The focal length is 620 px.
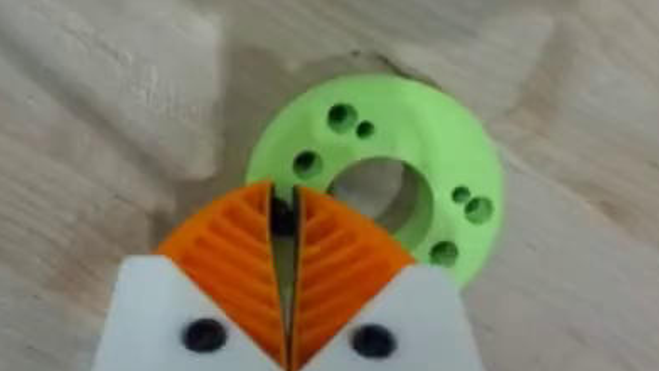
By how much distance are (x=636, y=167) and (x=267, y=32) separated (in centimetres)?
14.7

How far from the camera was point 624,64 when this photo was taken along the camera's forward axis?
0.752 ft

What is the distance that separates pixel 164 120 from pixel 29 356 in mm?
103

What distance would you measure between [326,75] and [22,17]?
10.1 cm

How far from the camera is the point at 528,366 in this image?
0.26m

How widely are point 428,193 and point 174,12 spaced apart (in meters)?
0.10

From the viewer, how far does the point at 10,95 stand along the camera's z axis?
195mm

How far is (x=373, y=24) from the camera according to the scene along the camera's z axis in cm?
21.0

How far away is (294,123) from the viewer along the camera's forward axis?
202 mm

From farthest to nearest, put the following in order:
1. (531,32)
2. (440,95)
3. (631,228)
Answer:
(631,228) → (531,32) → (440,95)

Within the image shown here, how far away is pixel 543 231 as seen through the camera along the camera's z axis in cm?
24.2

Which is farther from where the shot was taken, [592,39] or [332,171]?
[592,39]

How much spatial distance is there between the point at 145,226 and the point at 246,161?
0.04m

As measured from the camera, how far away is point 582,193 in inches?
9.47

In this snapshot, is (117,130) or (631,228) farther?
(631,228)

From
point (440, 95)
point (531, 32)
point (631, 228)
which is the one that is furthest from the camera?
point (631, 228)

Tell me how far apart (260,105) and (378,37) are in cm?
4.6

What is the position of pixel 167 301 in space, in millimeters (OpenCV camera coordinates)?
(-40, 28, 149)

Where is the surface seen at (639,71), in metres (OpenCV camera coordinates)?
(0.110, -0.041, 0.231)

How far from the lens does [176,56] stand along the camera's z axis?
0.20 metres

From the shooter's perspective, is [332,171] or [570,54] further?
[570,54]

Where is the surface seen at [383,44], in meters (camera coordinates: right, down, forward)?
(0.018, -0.048, 0.212)

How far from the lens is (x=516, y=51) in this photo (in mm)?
221
